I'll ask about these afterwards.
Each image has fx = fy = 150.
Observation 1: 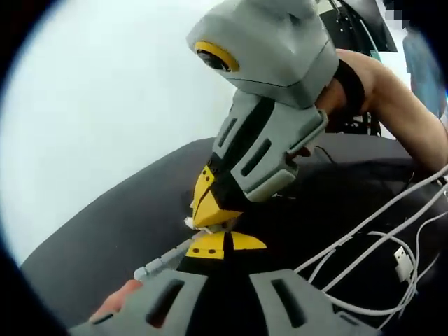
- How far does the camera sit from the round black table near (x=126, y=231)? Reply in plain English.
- Roughly 0.140 meters from the viewpoint.
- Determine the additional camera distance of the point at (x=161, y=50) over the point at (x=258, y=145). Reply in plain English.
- The point at (x=161, y=50) is farther by 0.262 meters.
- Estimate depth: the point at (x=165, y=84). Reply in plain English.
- Close to 0.393 meters.
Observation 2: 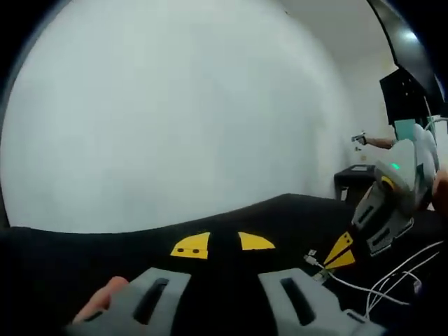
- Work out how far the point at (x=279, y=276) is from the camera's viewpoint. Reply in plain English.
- 0.053 meters or so.
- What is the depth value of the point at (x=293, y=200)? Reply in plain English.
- About 0.471 meters.
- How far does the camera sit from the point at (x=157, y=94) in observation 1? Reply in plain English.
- Looks like 0.377 meters.
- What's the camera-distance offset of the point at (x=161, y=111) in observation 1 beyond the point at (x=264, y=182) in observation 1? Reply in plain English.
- It's 0.313 meters farther away.
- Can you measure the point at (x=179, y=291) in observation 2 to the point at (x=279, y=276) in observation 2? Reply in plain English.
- Just about 0.045 meters.
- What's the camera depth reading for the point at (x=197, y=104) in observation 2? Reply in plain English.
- The depth is 0.360 meters.
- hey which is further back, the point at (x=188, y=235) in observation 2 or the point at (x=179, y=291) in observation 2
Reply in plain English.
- The point at (x=188, y=235) in observation 2 is the farther one.
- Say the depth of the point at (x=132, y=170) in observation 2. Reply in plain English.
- About 0.276 meters from the camera.
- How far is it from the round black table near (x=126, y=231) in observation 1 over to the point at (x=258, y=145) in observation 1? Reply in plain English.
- Around 0.179 meters.
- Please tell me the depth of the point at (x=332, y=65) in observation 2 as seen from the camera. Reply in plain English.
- 1.117 meters.
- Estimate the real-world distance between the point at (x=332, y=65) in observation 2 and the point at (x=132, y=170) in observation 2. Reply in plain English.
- Best guess: 2.113 meters.
